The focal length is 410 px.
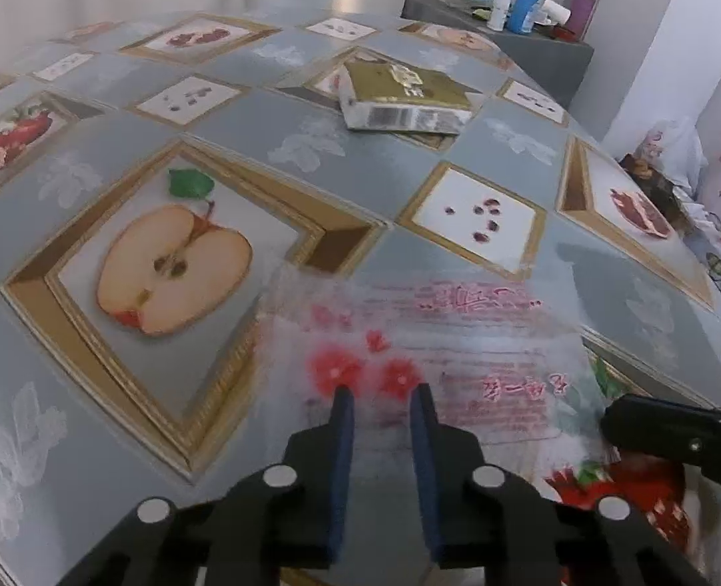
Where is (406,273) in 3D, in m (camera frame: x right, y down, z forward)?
(0.019, -0.008, 0.170)

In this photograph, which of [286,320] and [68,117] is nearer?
[286,320]

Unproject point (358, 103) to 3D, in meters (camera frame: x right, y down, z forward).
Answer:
(-0.002, -0.107, 0.214)

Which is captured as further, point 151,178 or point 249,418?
point 151,178

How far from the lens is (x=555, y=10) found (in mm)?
865

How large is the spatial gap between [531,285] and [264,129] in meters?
0.17

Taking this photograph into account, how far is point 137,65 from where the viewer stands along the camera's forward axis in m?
0.28

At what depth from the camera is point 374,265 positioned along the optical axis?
6.67 inches

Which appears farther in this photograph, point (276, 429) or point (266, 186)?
point (266, 186)

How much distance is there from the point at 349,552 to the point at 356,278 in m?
0.10

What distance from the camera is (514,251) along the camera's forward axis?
188 millimetres

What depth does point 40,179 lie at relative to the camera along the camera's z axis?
17.9cm

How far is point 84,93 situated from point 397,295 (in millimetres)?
298

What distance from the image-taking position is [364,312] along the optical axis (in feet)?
0.51

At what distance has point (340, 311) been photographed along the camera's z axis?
0.503 feet

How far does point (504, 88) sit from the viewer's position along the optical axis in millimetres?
322

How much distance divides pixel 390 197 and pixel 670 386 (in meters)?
0.17

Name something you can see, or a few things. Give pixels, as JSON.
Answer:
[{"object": "clear red-printed plastic wrapper", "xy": [430, 360]}]
